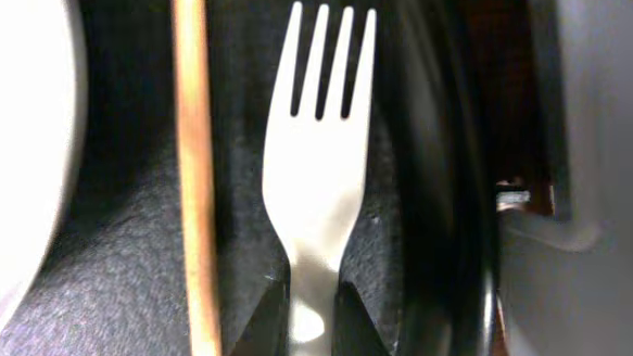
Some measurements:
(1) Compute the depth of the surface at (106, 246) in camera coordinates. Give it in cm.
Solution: 9.3 cm
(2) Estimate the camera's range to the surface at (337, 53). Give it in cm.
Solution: 8.2 cm
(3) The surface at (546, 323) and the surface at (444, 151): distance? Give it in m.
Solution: 0.046 m
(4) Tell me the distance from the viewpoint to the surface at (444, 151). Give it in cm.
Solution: 8.2 cm
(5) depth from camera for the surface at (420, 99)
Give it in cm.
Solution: 8.0 cm
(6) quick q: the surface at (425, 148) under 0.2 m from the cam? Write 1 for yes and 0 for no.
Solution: 1
